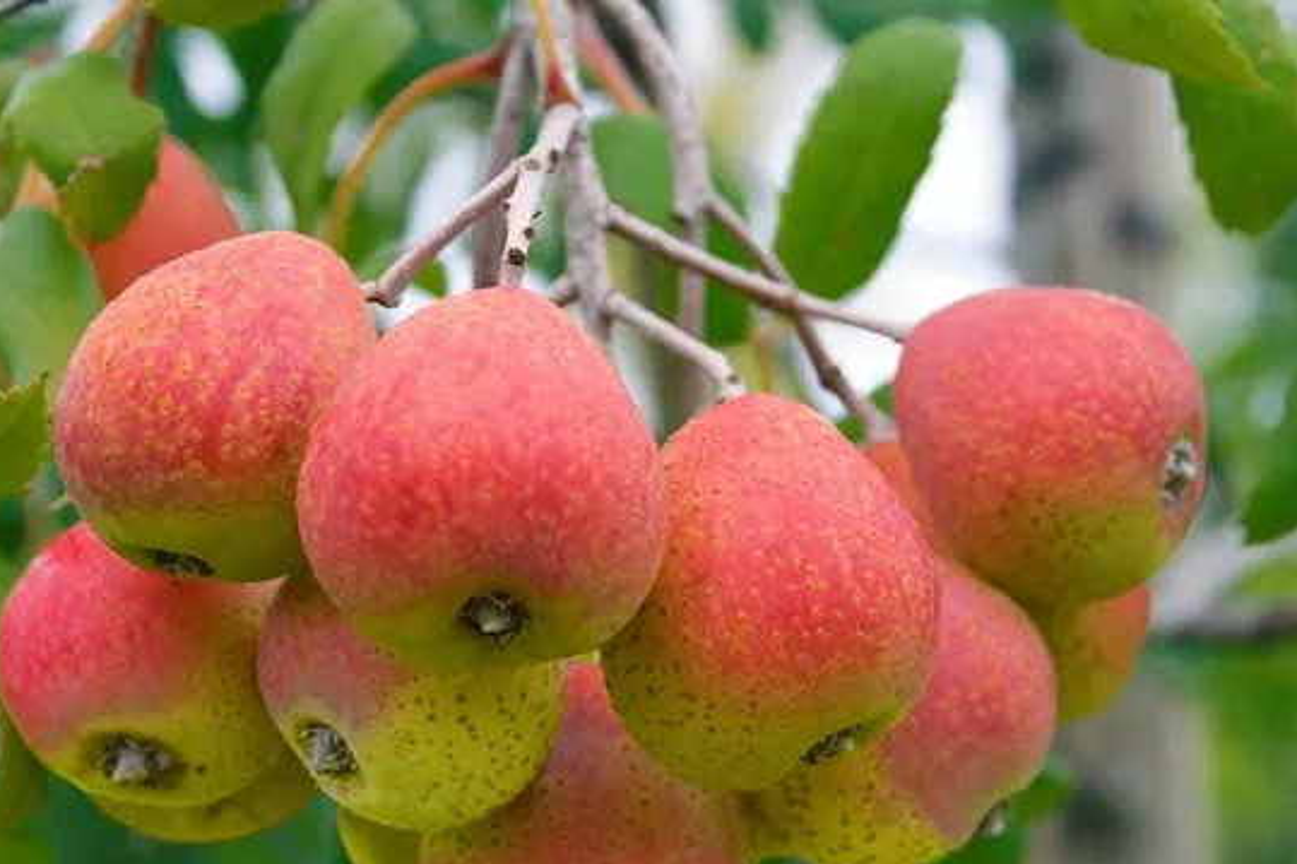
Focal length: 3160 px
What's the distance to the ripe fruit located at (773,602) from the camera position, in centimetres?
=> 25 centimetres
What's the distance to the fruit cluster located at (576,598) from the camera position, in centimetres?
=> 24 centimetres
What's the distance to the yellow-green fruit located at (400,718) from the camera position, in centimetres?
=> 25 centimetres
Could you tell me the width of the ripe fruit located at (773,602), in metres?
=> 0.03 metres
